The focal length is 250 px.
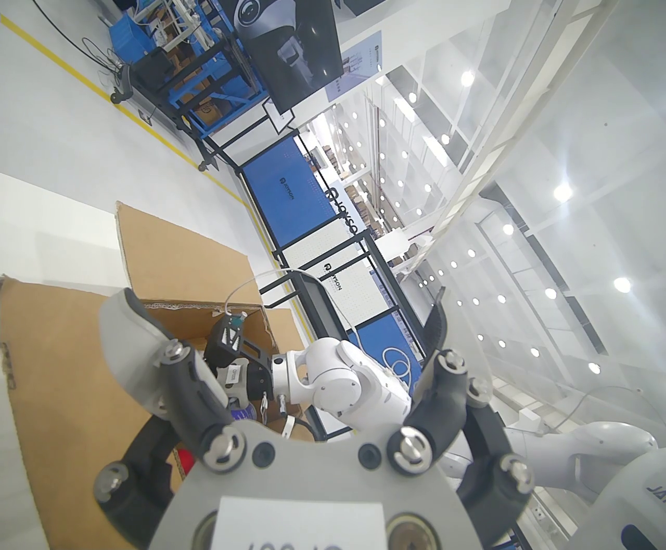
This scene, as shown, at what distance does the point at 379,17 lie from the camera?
269.6 cm

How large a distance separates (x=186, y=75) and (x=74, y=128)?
1.25 metres

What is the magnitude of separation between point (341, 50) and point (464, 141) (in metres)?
2.94

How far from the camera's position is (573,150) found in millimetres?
3375

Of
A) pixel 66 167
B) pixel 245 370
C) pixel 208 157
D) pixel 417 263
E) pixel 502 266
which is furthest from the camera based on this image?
pixel 417 263

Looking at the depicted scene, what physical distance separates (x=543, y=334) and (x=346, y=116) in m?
5.93

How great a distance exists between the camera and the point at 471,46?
342.7 centimetres

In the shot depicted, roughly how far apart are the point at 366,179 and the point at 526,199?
310.6 cm

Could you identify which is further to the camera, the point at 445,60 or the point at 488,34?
the point at 445,60

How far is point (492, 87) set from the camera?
3.59 metres

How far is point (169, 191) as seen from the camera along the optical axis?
1869mm

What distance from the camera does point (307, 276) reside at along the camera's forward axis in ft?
3.88

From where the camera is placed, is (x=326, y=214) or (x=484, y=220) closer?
(x=326, y=214)

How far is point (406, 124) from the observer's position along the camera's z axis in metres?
4.74

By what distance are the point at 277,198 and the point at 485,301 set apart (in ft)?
17.57

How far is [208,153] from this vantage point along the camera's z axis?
270.7 centimetres

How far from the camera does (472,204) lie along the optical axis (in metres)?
5.28

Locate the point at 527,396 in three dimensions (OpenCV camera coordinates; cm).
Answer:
(470.0, 261.7, 531.5)

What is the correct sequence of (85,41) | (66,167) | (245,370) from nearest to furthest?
(245,370) < (66,167) < (85,41)

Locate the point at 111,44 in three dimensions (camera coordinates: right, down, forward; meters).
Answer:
(-1.840, -2.089, 1.964)

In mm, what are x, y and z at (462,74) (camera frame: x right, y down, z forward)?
(2331, -3295, 3784)

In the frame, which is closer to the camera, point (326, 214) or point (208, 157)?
point (208, 157)

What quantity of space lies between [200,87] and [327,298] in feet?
8.84
